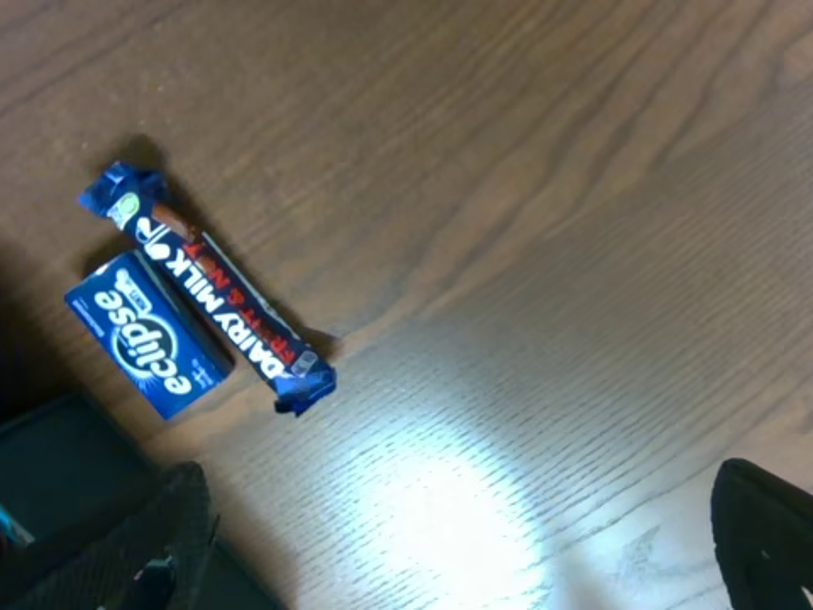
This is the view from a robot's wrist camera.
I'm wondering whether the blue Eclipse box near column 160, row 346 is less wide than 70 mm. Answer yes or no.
yes

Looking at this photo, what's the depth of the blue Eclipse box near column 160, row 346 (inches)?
10.4

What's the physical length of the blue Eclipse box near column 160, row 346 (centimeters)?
7.6

